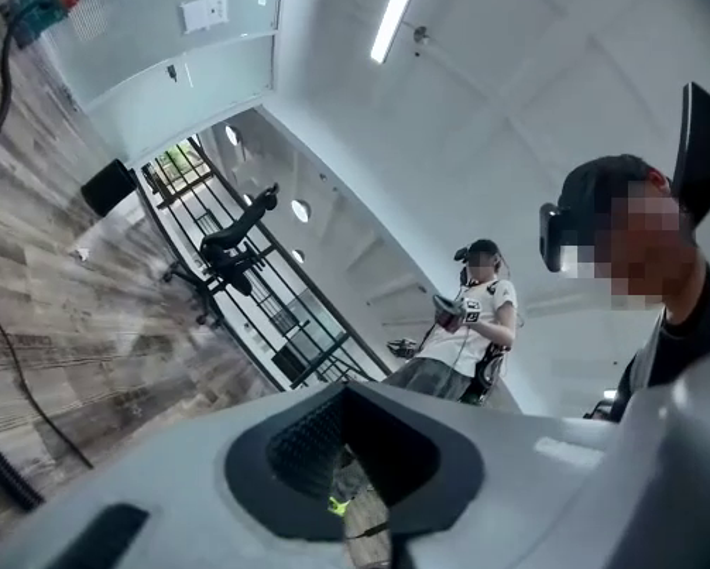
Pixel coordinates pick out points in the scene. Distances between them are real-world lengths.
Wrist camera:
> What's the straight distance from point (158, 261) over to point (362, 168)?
2.70 m
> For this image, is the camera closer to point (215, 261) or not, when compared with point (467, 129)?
Yes
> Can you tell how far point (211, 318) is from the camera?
1.60 m
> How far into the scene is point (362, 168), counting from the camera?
2.83 m
